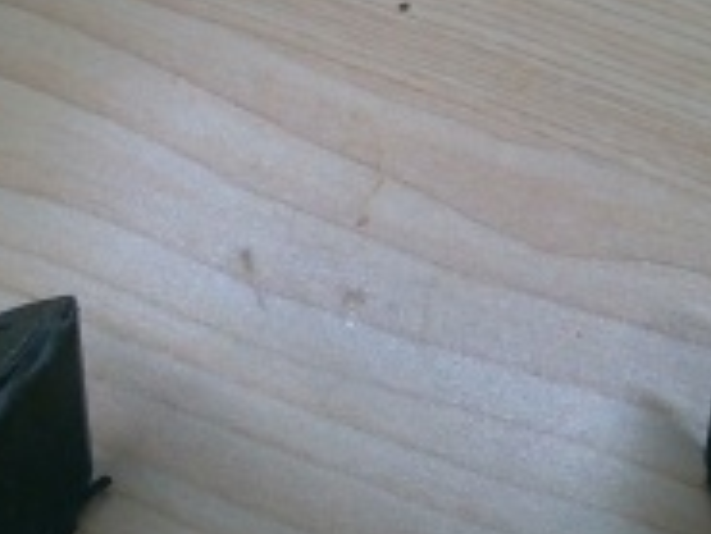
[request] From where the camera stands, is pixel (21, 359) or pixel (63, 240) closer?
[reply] pixel (21, 359)
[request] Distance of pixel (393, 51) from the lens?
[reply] about 5.4 in
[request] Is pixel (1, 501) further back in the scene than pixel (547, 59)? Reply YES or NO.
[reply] NO
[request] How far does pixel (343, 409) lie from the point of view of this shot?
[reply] about 4.2 in
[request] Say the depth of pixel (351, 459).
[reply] about 4.1 in
